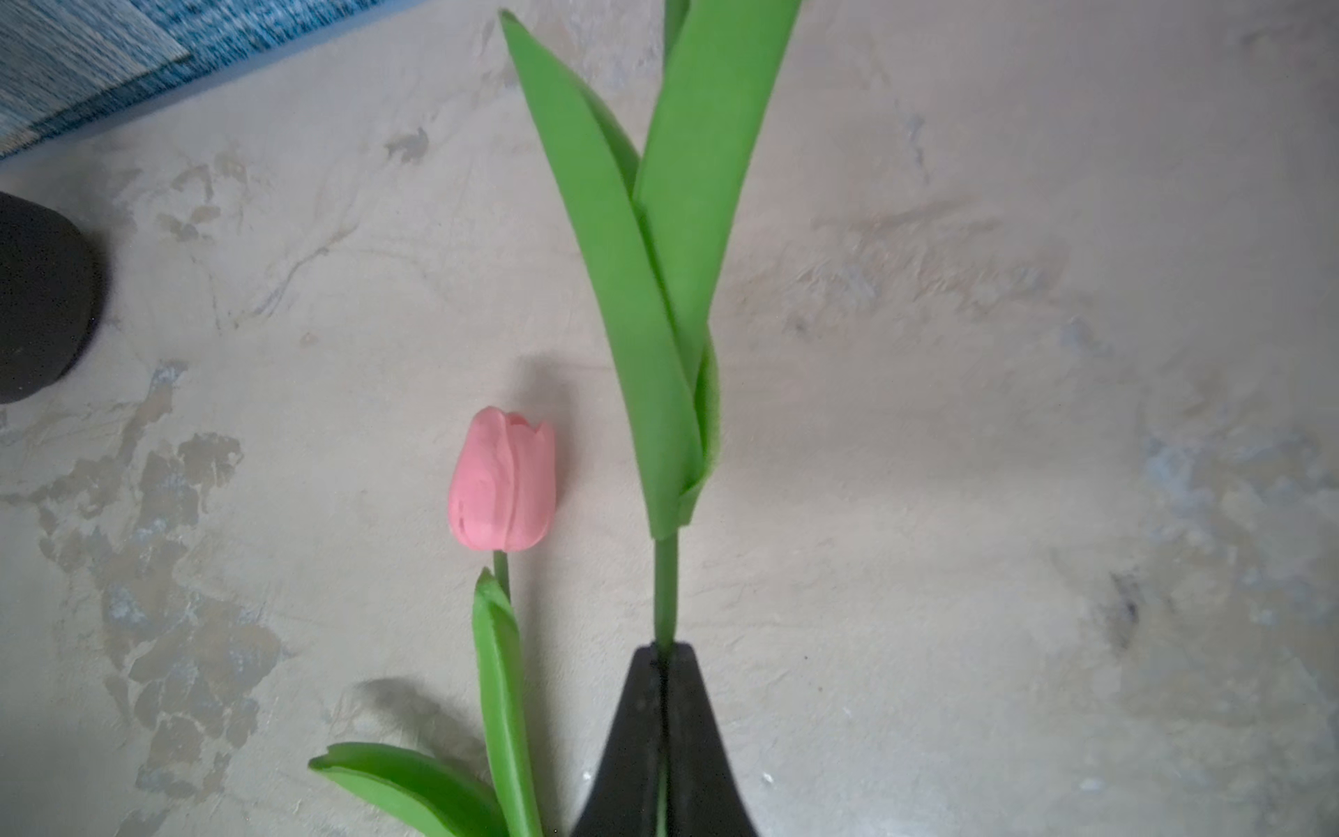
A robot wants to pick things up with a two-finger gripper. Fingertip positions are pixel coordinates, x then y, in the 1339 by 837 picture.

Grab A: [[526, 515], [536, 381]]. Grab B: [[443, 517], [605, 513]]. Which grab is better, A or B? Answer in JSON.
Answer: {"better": "B", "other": "finger_hits_object"}

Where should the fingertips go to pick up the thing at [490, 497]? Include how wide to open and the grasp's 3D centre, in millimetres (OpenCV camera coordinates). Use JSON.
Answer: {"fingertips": [[485, 561], [552, 397]], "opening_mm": 63, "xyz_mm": [-54, 23, 177]}

